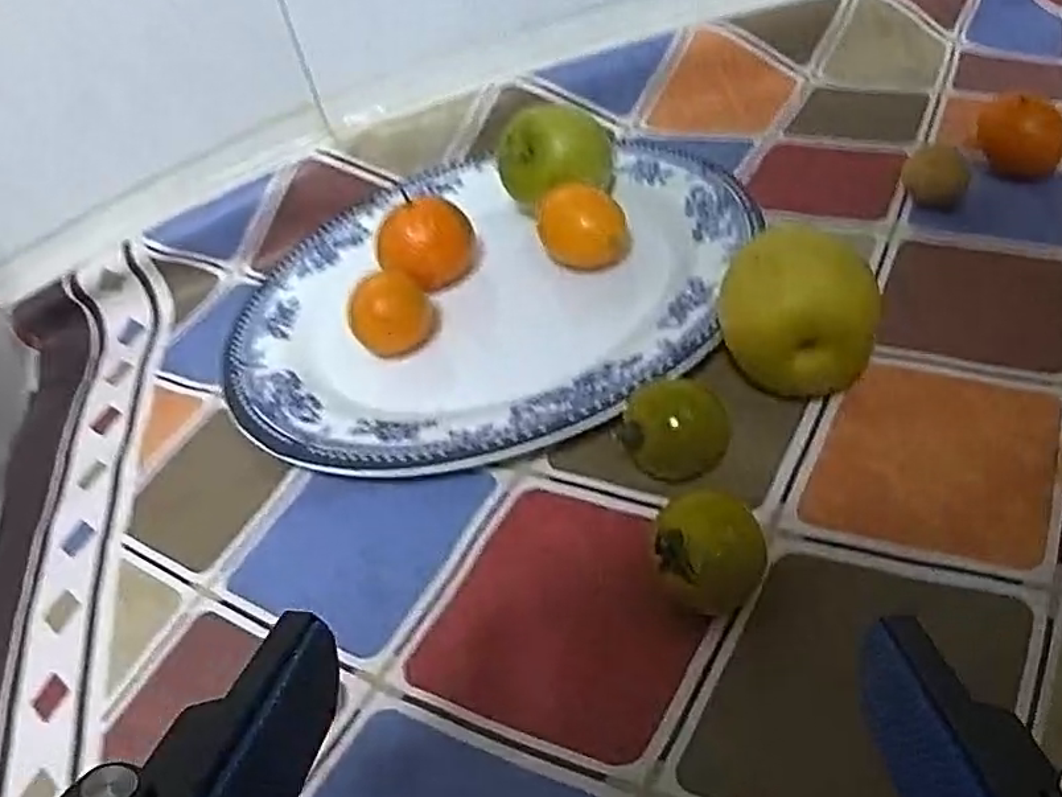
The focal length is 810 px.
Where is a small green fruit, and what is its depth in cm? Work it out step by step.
Position in the image: (711, 553)
Edge pixels: (695, 489), (726, 613)
Apparent size = sqrt((726 - 695)^2 + (613 - 489)^2) = 128 px
Physical size ≈ 3.0 cm
Distance = focal length * physical size / apparent size = 810 * 3.0 / 128 = 19.0 cm
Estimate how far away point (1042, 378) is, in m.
0.224
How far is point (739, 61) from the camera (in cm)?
40.9
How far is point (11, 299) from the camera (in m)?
0.361
